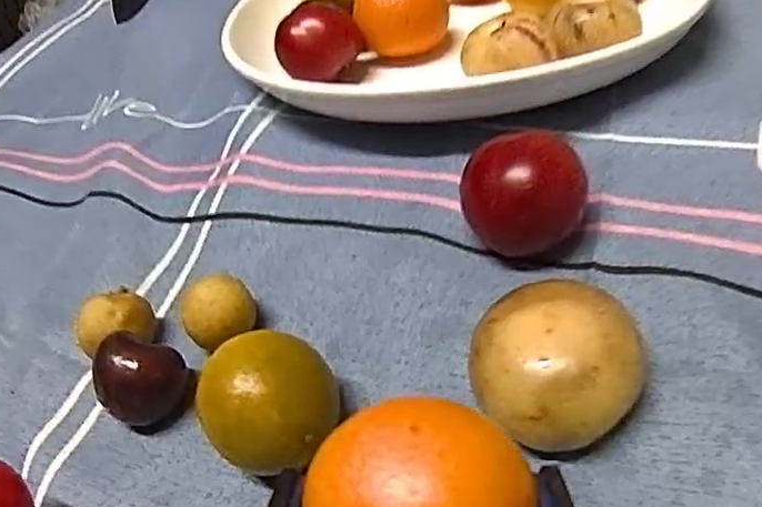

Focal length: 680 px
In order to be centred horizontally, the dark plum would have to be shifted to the right.
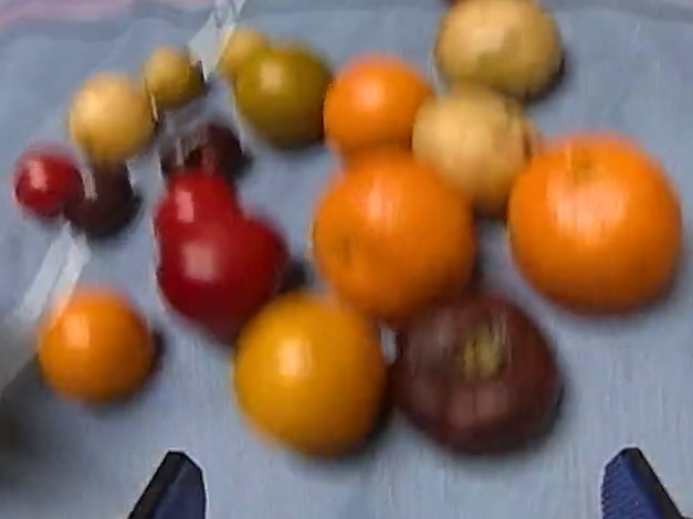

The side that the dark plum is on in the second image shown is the right.
